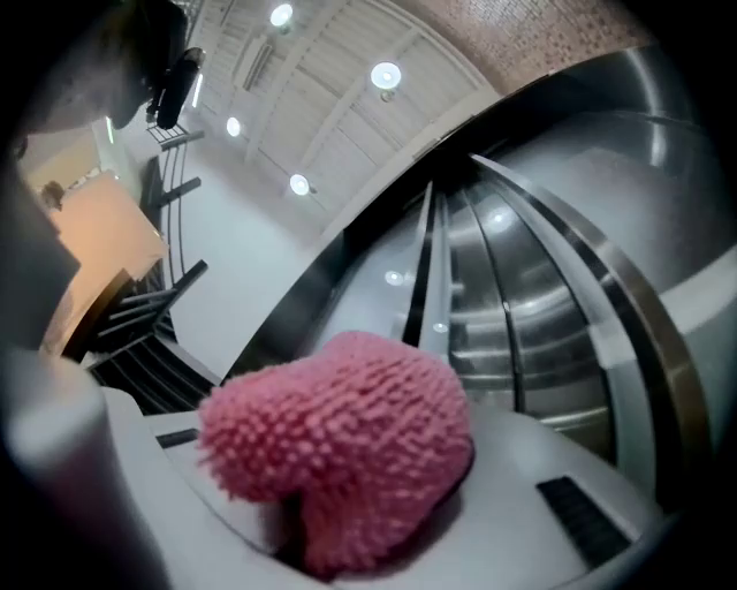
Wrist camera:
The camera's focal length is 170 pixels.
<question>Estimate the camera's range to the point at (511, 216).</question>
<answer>Approximately 11.5 in.</answer>
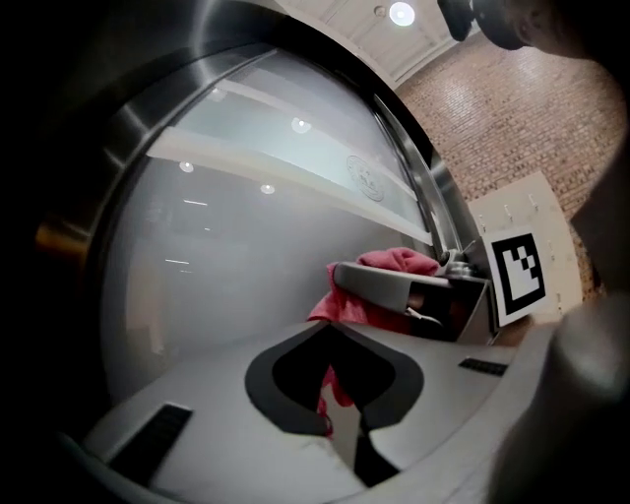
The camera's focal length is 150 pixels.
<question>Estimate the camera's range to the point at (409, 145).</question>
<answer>Approximately 20.8 in.</answer>
